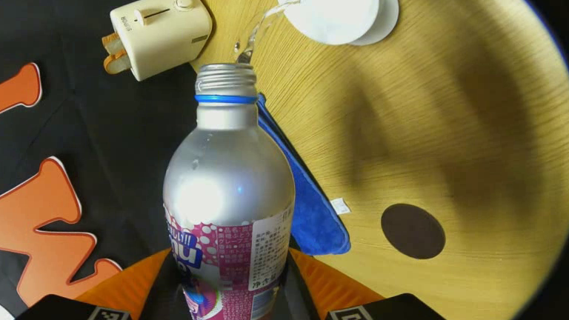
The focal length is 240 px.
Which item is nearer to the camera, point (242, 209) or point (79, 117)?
point (242, 209)

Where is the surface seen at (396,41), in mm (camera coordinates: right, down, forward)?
(94, -102, 150)

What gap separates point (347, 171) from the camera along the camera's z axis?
29.4 centimetres

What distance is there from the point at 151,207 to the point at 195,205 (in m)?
0.406

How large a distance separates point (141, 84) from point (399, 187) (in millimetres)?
474

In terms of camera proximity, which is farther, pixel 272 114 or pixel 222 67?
pixel 272 114

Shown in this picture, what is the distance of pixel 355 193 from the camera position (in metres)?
0.302

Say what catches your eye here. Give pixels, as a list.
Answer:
- wooden table [458, 110]
- water bottle [230, 206]
- white saucer [384, 10]

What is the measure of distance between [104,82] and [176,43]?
178 mm

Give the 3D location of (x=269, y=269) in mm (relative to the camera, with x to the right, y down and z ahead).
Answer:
(-5, 59, 103)

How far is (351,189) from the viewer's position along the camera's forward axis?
1.000 feet

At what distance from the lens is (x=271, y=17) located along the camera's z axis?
9.35 inches

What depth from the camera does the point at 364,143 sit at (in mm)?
247

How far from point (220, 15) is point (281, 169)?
356mm

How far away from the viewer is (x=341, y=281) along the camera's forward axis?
104 millimetres

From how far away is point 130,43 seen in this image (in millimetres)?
261

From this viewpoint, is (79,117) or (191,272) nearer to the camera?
(191,272)

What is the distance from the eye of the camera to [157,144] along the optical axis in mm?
410
